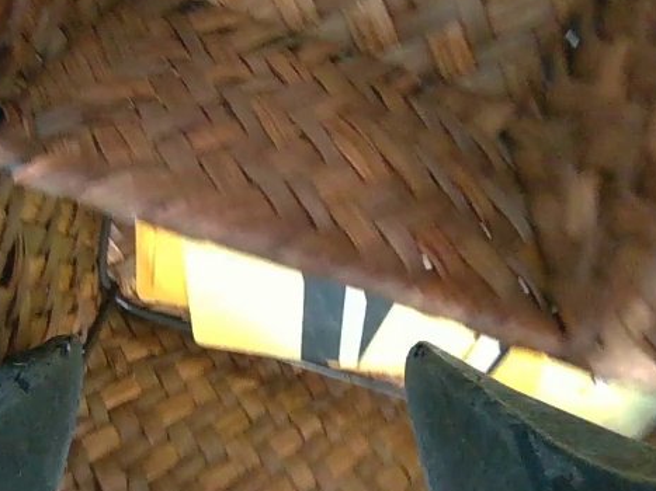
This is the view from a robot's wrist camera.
Question: Let me know the depth of pixel (478,434). Roughly is fine. Tell me briefly.
Answer: About 11 centimetres.

Question: depth of pixel (264,112)
Roughly is fine. Tell me briefly.
Answer: It's roughly 11 centimetres from the lens.

Question: Which is farther away in this picture, pixel (517,309) or pixel (33,279)? Tell me briefly.
Answer: Pixel (33,279) is the more distant one.

Question: Which sits in front relative to the camera, pixel (236,87) or pixel (200,386)? Tell me briefly.
Answer: It looks like pixel (236,87) is nearer.

Question: I need the actual distance from pixel (33,279) to pixel (264,112), not the on-screen one. Roughly is fine. Tell me briefly.
Answer: Estimated: 6 centimetres.

Question: Depth estimate for pixel (523,441), please. Roughly is fine. Tell me briefly.
Answer: 9 centimetres from the camera.

Question: Based on this photo, what's the distance between pixel (236,87) and pixel (200,386)? Roughly is fine. Tell me briefly.
Answer: 11 centimetres

